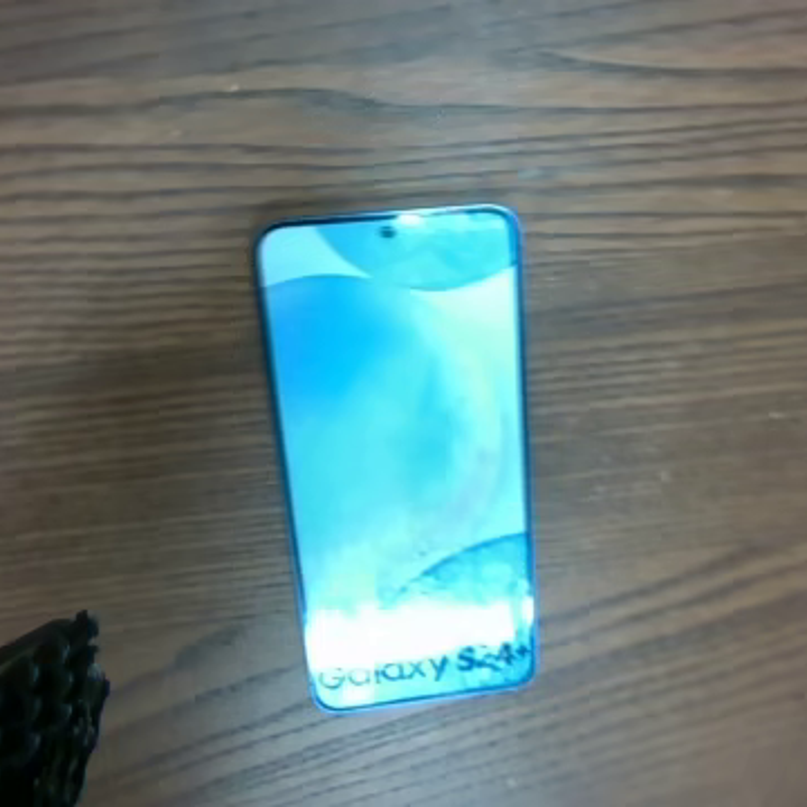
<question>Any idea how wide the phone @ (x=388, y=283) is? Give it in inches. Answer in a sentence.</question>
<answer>The phone @ (x=388, y=283) has a width of 2.9 inches.</answer>
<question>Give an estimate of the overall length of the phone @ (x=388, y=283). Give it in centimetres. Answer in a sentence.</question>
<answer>The actual length of the phone @ (x=388, y=283) is close to 15.6 centimetres.</answer>
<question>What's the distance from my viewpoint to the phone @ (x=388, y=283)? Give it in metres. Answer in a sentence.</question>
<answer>The phone @ (x=388, y=283) lies at roughly 0.206 metres from the camera.</answer>
